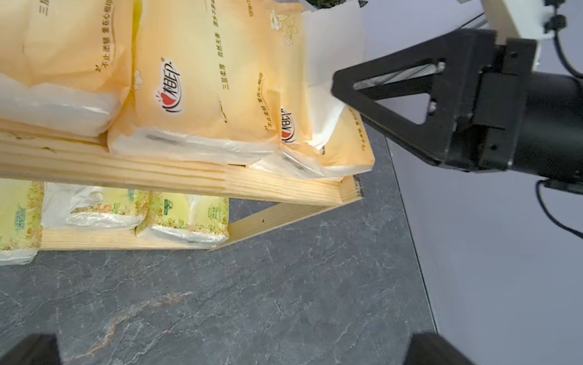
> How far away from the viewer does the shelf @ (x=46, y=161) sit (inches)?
6.5in
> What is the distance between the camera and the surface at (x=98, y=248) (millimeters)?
349mm
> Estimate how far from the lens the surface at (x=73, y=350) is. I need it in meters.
0.331m
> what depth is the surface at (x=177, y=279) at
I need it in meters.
0.423m
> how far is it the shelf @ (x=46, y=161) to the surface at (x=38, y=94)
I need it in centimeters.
3.7cm
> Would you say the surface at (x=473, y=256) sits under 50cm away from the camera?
No
